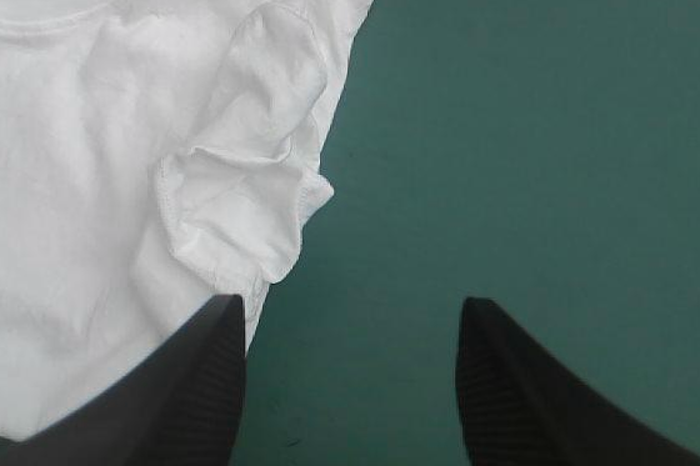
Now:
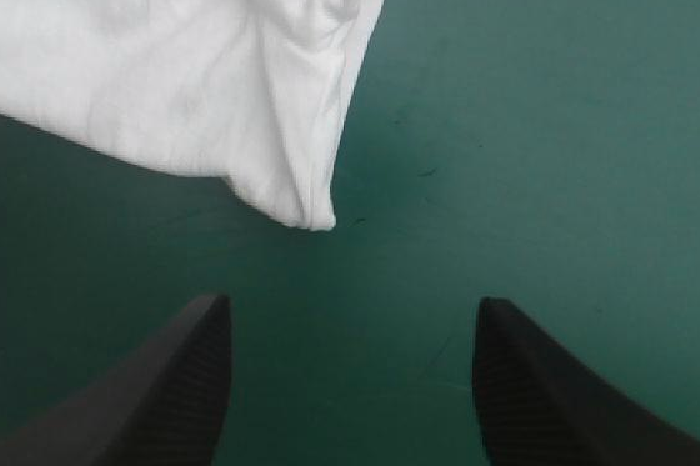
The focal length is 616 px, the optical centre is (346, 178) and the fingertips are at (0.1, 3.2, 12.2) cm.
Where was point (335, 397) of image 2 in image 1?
out of view
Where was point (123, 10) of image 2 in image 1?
[68, 342]
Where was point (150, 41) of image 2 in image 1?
[87, 364]
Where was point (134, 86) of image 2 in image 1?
[73, 400]
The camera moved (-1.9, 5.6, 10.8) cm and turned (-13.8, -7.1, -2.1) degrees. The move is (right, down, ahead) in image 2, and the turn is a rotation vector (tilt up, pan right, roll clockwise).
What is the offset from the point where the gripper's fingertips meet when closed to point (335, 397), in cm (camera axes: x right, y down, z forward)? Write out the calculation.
In image 1: out of view, so can't triangulate
Depth ≈ 23.7 cm
Right of the camera = (x - centre x) * depth / focal length = (335 - 346) * 23.7 / 616 = -0.4 cm
Down from the camera = (y - centre y) * depth / focal length = (397 - 178) * 23.7 / 616 = 8.4 cm
Offset = (right, down, depth) - fingertips = (-0.4, 8.4, 23.7) - (0.1, 3.2, 12.2) = (-0.5, 5.2, 11.5) cm
Would the fingertips close on that exact spot? no
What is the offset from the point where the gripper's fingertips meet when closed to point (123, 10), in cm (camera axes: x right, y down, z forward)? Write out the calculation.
In image 1: (68, 342)
Lens distortion: small
Corrected for the turn = (68, 342) rotated by (13.8, 7.1, 2.1) degrees = (160, 178)
Shift in y = 178 - 10 = 168 px
Pixels from centre = 178 - 178 = 0 px
Depth = (focal length * move down - pixels from centre * move ahead) / shift = (616 * 5.6 - 0 * 10.8) / 168 = (3449.6 - 0) / 168 = 3449.6 / 168 = 20.5 cm
Right of the camera = (x - centre x) * depth / focal length = (123 - 346) * 20.5 / 616 = -7.4 cm
Down from the camera = (y - centre y) * depth / focal length = (10 - 178) * 20.5 / 616 = -5.6 cm
Offset = (right, down, depth) - fingertips = (-7.4, -5.6, 20.5) - (0.1, 3.2, 12.2) = (-7.5, -8.8, 8.3) cm
Would the fingertips close on that exact spot? no
